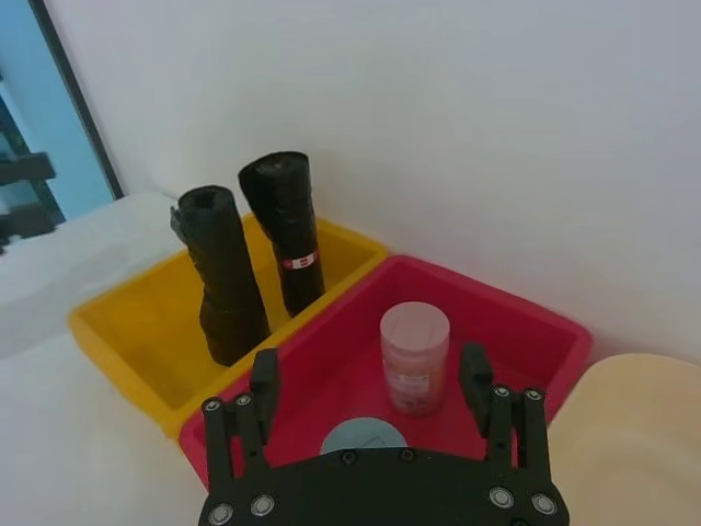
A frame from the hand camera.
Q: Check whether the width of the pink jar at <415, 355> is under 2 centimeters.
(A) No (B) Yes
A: (A)
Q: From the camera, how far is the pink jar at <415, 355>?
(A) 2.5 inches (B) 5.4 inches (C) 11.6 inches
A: (C)
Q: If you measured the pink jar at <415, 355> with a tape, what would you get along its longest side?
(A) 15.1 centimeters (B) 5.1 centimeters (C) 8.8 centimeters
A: (C)
